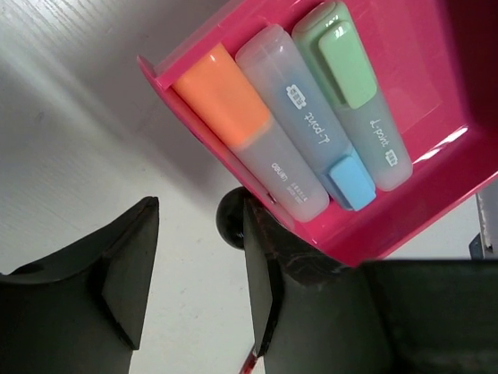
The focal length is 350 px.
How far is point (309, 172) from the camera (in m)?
0.169
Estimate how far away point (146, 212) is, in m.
0.126
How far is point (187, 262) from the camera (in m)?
0.318
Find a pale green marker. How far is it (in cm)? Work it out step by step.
Location: (324, 37)
Edges: (333, 108), (378, 85)
Span in pixels = sqrt((378 - 333)^2 + (108 - 85)^2) = 51 px
Actual span ≈ 2.1 cm
Distance from the camera = focal length * actual span / span in pixels = 350 * 2.1 / 51 = 14.4 cm
